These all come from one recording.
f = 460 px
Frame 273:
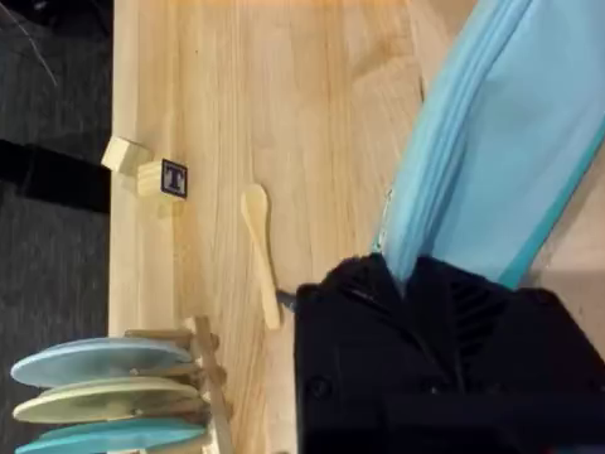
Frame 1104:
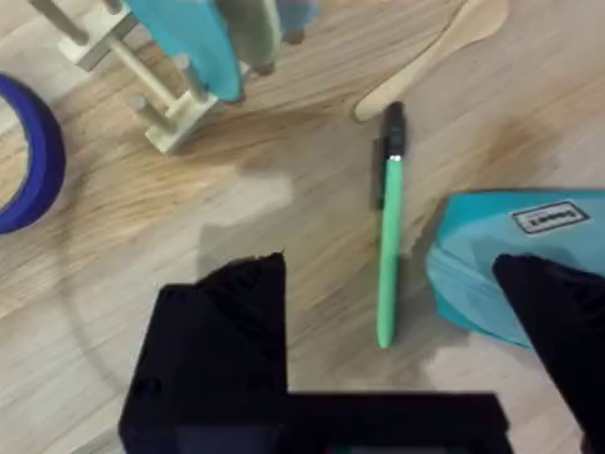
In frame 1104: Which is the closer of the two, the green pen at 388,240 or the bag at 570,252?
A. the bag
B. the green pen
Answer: A. the bag
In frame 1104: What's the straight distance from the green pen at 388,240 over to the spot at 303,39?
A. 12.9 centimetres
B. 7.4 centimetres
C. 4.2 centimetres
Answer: A. 12.9 centimetres
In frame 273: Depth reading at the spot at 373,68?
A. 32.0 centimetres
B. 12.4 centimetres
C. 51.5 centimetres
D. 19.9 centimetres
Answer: A. 32.0 centimetres
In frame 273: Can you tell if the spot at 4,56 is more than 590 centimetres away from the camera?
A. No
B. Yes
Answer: A. No
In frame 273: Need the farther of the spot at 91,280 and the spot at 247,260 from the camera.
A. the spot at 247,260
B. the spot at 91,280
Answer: B. the spot at 91,280
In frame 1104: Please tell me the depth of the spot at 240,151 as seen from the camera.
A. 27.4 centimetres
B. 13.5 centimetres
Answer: A. 27.4 centimetres
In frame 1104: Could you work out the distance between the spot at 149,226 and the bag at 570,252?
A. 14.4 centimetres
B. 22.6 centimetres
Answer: B. 22.6 centimetres
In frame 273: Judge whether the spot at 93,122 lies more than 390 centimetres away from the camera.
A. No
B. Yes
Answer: A. No
